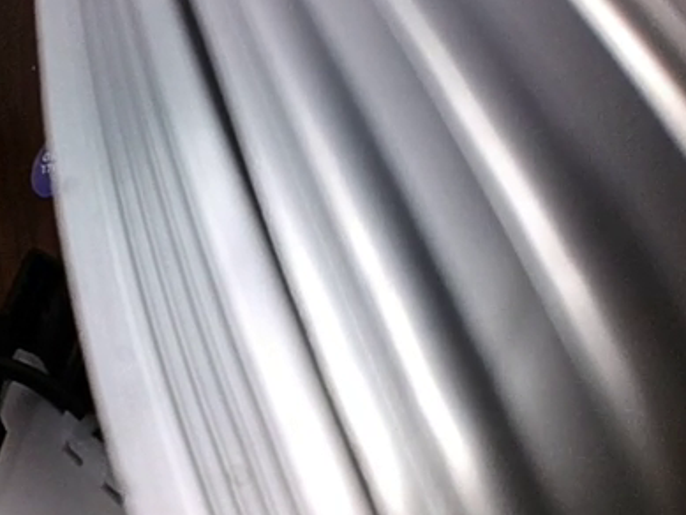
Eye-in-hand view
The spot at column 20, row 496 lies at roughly 11.5cm from the camera.
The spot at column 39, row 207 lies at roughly 36.0cm from the camera.
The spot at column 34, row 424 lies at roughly 12.1cm from the camera.
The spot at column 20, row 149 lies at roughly 38.4cm from the camera.
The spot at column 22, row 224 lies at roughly 36.1cm from the camera.
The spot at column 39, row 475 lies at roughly 11.4cm from the camera.
